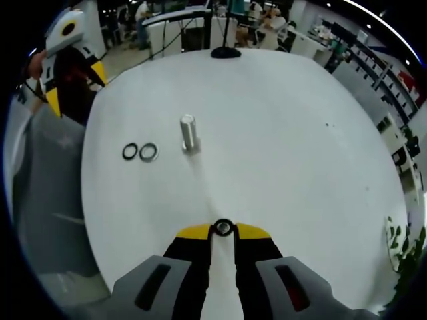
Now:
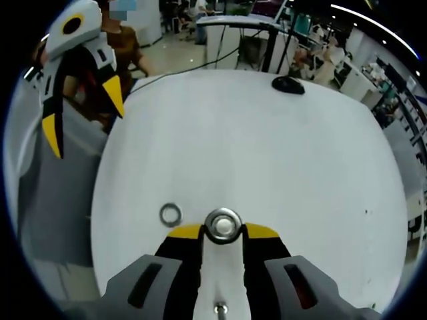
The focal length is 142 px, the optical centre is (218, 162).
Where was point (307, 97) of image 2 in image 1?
[245, 58]
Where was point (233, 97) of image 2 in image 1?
[181, 70]
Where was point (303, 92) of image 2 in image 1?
[240, 54]
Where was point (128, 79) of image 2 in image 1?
[88, 91]
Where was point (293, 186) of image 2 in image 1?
[245, 110]
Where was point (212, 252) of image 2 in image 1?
[193, 170]
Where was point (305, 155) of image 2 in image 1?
[249, 91]
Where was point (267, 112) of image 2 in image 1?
[210, 72]
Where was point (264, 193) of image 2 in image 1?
[221, 118]
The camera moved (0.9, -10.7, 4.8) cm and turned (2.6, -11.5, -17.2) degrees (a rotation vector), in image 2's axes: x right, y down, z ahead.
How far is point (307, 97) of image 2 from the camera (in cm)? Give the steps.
In image 1: (245, 58)
Lens distortion: too large to triangulate
Estimated depth ~ 34.6 cm
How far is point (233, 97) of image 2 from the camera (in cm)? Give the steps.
In image 1: (181, 70)
Lens distortion: too large to triangulate
Estimated depth ~ 31.2 cm
